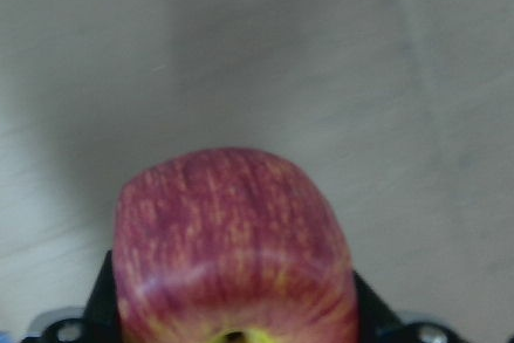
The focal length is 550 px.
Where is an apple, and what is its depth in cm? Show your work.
Position in the image: (234, 273)
Endpoints: (114, 266), (350, 266)
Size in the image = 350 − 114 = 236 px
True size ≈ 5.2 cm
Depth = focal length × true size / size in the image = 550 × 5.2 / 236 = 12.1 cm
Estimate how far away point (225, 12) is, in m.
0.26
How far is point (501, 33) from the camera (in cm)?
25.8
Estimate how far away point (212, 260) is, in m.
0.11
